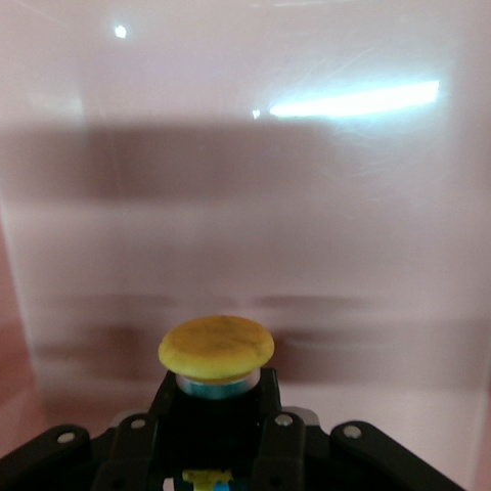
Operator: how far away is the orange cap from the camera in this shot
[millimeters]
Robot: Around 129 mm
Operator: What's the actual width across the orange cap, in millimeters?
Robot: Around 39 mm
